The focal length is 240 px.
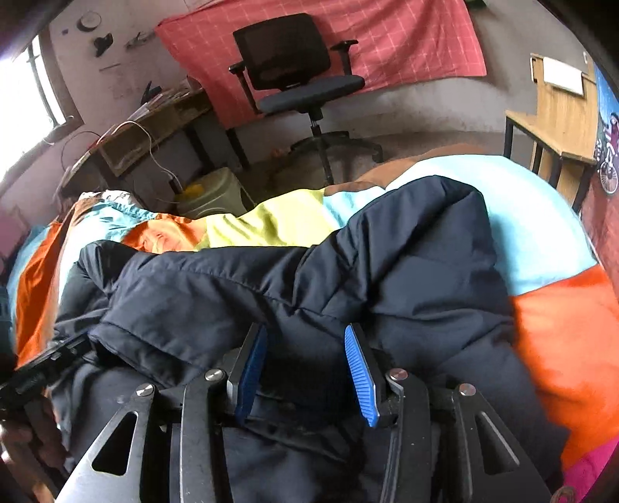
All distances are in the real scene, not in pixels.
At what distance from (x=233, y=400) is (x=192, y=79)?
1666 mm

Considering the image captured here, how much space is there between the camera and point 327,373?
0.121 m

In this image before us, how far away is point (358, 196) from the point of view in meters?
0.251

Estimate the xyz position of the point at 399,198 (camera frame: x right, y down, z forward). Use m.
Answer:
(0.064, -0.048, 0.153)

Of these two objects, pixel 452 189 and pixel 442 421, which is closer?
pixel 442 421

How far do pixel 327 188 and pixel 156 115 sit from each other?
3.206 feet

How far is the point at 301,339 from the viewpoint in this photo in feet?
0.431

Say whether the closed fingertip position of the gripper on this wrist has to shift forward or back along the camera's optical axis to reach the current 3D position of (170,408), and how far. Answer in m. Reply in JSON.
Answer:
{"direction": "back", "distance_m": 0.069}

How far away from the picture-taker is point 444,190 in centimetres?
14.1

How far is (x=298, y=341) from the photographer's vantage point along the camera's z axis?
0.131 m

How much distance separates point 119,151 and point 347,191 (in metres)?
0.837

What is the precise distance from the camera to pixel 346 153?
129.8cm

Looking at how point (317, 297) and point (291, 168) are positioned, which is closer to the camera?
point (317, 297)

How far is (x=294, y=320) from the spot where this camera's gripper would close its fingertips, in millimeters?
13

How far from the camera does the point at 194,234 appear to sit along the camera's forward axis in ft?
1.119

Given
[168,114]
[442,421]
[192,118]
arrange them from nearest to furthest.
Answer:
[442,421] < [168,114] < [192,118]

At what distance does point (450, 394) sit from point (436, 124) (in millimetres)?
1732

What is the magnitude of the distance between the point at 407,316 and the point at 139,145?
39.88 inches

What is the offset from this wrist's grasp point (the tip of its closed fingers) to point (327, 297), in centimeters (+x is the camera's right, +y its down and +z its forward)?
(1.1, -1.9, 1.3)

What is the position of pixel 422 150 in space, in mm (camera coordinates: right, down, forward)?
(669, -682, 1141)

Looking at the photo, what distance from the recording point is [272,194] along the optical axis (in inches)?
48.32

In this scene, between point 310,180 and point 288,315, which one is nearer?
point 288,315

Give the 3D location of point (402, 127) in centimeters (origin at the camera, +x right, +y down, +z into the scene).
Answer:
(62.8, -92.7, 128.7)

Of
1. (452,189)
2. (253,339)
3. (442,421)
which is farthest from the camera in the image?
(452,189)

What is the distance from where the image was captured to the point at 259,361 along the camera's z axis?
0.094m

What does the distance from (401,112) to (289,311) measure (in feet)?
5.255

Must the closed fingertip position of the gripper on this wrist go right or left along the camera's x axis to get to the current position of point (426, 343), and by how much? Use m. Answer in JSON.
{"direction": "right", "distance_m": 0.067}
